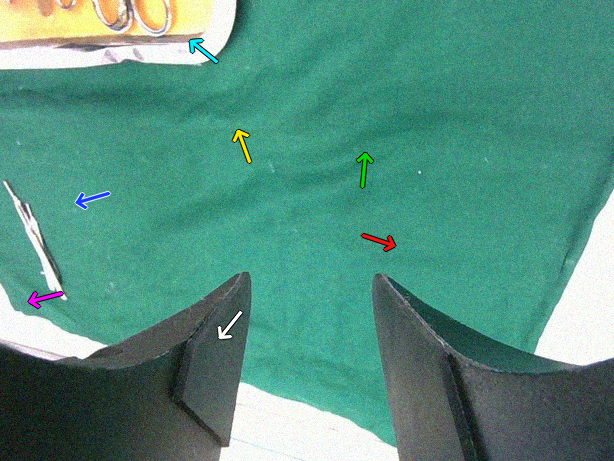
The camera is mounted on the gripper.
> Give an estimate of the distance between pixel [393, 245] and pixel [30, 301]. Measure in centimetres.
48.2
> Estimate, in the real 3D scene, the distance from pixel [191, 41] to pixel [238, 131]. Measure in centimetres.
5.6
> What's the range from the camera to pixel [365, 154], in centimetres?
22.1
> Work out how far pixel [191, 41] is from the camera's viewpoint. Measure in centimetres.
21.0
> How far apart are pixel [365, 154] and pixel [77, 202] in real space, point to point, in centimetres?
27.6
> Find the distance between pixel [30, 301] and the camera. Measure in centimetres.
47.9
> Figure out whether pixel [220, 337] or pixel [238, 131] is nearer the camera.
pixel [220, 337]
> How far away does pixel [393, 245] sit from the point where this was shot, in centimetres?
24.8
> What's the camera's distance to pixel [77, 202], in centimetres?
34.2
